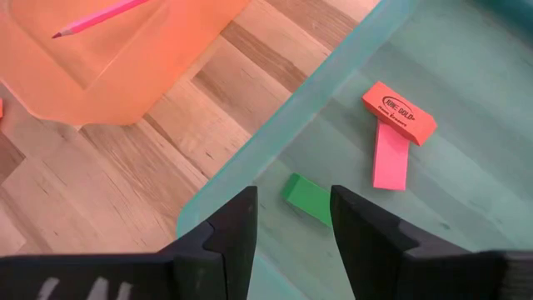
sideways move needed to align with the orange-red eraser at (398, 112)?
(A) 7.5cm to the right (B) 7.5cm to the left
A

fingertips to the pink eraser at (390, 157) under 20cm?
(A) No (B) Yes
B

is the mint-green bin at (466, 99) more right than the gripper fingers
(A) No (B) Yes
B

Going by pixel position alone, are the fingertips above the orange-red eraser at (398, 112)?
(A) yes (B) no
B

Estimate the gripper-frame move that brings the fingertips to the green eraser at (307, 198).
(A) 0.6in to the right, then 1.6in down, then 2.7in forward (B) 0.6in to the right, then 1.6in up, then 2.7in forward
A

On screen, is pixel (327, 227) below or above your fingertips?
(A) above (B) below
B

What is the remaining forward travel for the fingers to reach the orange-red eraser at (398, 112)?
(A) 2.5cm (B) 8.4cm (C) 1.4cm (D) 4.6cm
B

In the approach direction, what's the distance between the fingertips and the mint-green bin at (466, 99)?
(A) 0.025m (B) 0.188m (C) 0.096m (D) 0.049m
C

